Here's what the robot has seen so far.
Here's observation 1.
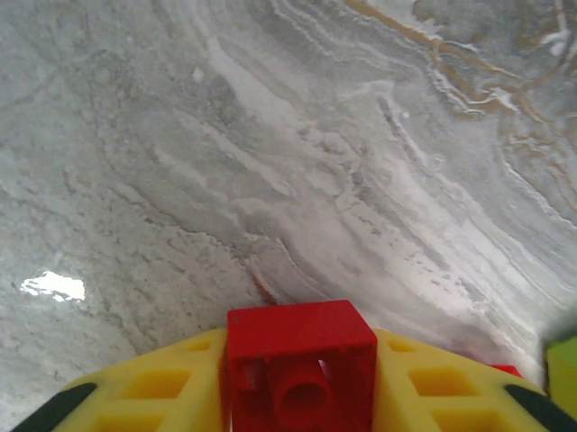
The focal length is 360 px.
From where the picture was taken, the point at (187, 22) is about 2.9 inches away.
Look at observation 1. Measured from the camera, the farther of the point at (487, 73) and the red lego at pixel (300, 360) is the point at (487, 73).
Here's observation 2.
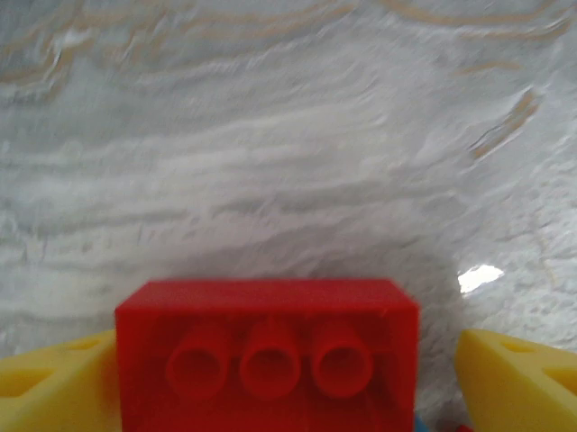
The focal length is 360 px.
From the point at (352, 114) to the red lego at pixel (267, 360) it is 2.5 inches.
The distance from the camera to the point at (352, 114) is 3.6 inches.
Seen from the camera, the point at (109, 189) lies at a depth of 3.6 inches.
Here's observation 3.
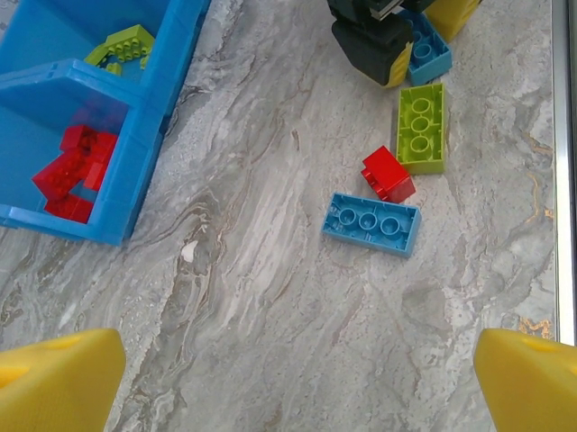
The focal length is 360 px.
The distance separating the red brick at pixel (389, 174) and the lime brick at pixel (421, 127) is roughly 2.0 inches.
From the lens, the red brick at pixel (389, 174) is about 9.6 inches away.
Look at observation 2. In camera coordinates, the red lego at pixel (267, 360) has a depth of 3.0 inches.
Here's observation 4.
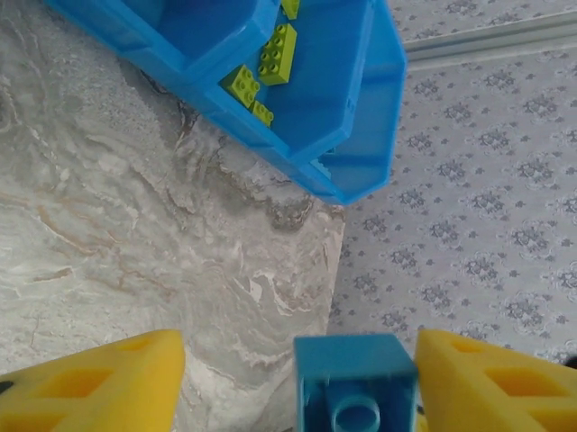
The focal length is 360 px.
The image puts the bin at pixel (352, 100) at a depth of 14.8 inches.
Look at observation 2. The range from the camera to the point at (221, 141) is 3.6 inches.
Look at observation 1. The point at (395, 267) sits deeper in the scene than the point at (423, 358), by 1.2 inches.
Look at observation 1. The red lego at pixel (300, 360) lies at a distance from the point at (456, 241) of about 2.4 inches.
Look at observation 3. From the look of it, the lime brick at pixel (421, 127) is 10.4 inches from the camera.
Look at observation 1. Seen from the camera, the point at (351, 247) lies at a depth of 3.8 inches.
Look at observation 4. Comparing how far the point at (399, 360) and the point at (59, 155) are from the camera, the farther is the point at (59, 155).
